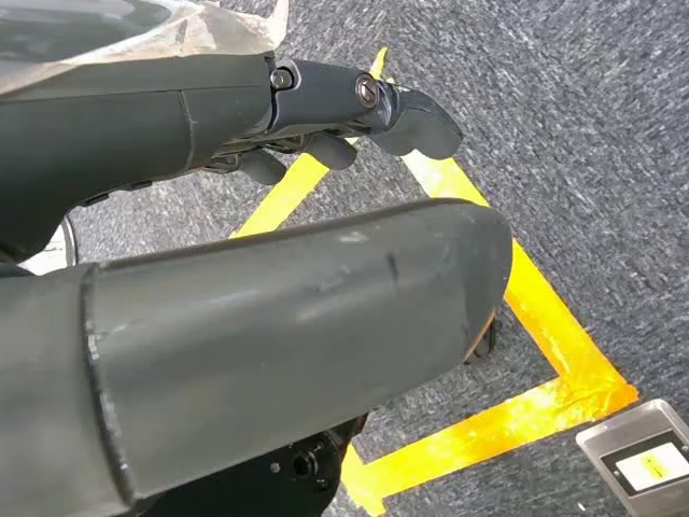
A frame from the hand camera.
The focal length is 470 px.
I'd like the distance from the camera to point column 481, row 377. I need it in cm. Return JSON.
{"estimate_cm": 67}
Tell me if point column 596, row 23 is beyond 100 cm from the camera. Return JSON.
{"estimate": false}
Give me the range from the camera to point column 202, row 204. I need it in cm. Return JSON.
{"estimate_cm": 99}
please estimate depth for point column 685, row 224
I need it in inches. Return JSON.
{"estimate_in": 20}
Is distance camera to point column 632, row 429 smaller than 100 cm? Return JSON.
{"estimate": true}
